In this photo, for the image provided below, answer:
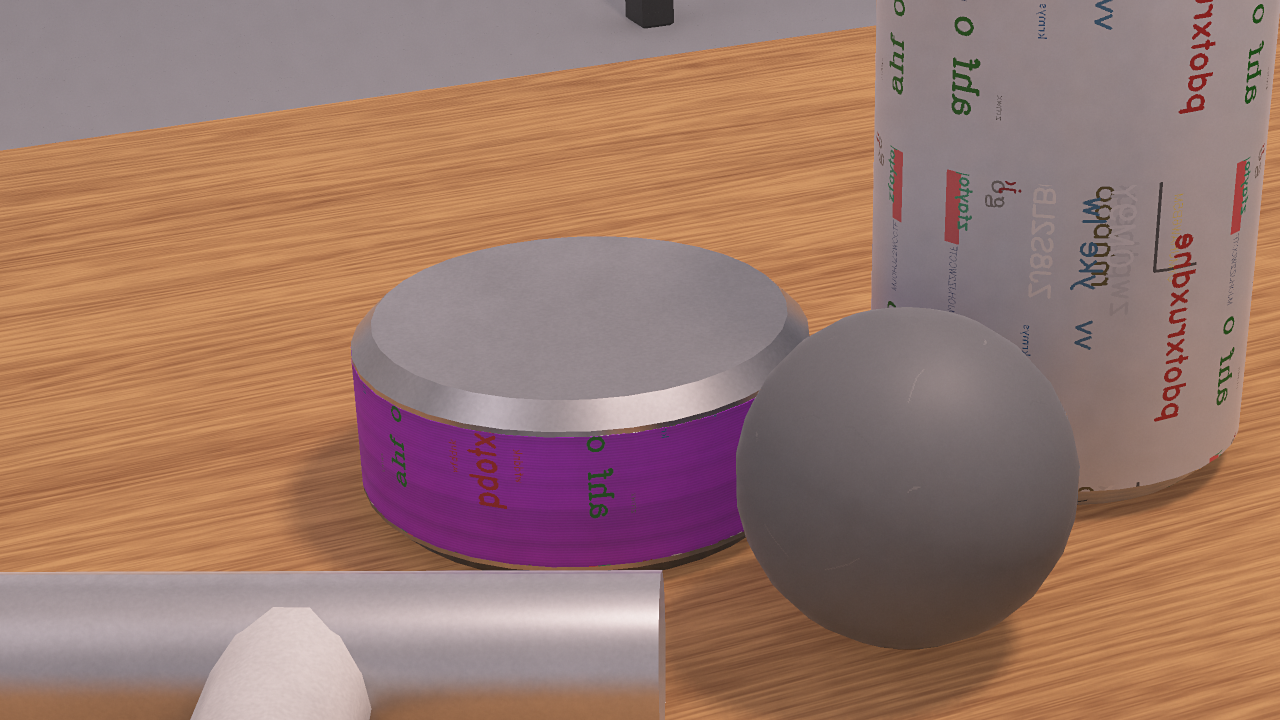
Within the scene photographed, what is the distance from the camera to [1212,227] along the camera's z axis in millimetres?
366

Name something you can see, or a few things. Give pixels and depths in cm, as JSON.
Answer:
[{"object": "can", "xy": [567, 401], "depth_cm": 35.4}]

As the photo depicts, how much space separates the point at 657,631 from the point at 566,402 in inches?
2.29

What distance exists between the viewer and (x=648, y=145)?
0.585 m

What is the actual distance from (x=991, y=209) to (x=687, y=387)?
0.201 ft

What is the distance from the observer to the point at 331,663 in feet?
0.997

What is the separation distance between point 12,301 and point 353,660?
22.0 centimetres

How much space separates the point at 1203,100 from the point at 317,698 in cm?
17.7

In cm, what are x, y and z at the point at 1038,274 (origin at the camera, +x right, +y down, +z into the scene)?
(6.9, -1.5, 36.5)

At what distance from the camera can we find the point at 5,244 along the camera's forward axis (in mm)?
529

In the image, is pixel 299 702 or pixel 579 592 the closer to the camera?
pixel 299 702

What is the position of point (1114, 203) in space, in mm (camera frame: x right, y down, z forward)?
(81, -27, 358)

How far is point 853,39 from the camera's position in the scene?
67.7cm

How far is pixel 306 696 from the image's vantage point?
0.295 meters

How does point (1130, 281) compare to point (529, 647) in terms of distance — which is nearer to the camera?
point (529, 647)

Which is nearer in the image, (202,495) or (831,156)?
(202,495)

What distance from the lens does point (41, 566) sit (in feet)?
1.242

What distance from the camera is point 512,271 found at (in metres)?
0.408
